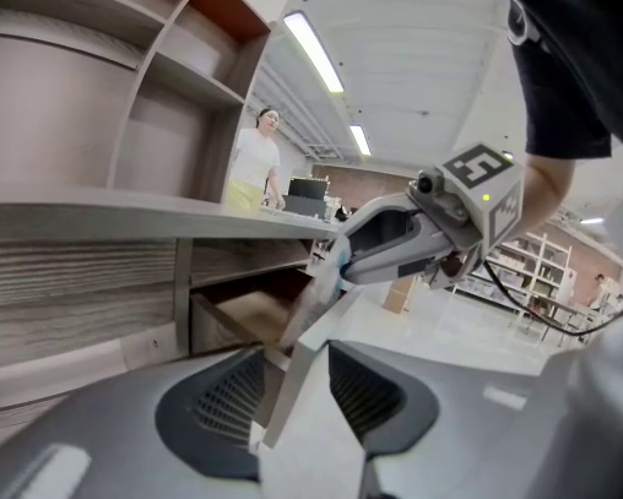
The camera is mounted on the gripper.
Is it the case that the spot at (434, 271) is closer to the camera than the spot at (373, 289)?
Yes.
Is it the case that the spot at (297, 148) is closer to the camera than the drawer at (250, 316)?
No.
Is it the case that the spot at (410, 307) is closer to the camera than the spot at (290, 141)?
Yes.
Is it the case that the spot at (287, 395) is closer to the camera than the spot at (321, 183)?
Yes.
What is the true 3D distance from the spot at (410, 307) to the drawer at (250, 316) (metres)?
Approximately 2.50 metres.
